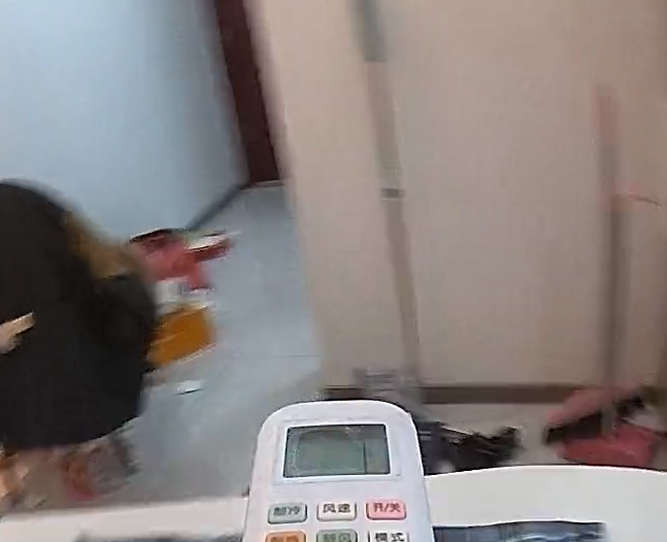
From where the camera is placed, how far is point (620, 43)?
1.271 meters

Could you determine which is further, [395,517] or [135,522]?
[135,522]

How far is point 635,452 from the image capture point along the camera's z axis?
4.302 ft

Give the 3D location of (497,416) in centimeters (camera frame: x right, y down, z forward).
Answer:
(43.2, 37.0, 159.3)

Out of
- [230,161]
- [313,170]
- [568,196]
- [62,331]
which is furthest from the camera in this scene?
[230,161]

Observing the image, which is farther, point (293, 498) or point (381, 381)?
point (381, 381)

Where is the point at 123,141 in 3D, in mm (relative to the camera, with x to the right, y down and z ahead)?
(-1048, -701, 3085)

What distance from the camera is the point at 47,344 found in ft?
4.312

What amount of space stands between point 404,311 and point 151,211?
6.794ft

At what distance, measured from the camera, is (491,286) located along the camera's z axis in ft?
5.091

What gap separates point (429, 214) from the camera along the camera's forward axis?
1.529m

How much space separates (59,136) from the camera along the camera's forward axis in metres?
2.585

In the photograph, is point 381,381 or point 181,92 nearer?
point 381,381

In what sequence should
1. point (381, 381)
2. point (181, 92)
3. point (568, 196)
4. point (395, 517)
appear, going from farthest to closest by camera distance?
point (181, 92)
point (381, 381)
point (568, 196)
point (395, 517)

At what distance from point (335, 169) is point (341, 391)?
2.100 ft

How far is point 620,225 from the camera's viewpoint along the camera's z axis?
3.937ft

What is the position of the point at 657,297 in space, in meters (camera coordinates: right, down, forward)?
(0.810, 0.027, 1.457)

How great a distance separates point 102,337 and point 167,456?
53.5 cm

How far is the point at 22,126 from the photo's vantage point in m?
2.341

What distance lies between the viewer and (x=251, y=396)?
6.476ft

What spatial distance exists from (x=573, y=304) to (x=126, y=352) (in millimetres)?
1091

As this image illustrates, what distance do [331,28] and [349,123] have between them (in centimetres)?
23.7

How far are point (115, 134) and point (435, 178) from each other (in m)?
2.068
